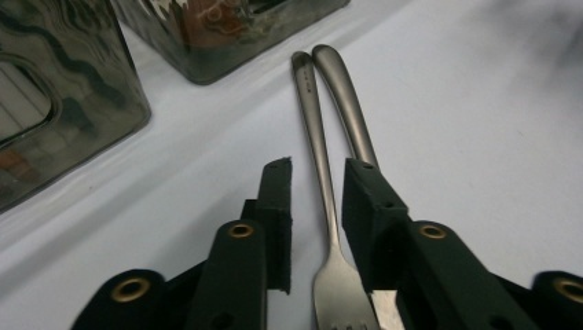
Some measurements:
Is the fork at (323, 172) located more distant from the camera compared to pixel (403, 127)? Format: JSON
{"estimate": false}
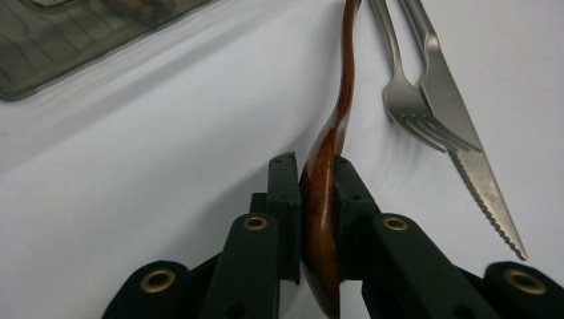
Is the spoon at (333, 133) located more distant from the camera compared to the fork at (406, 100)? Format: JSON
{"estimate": false}
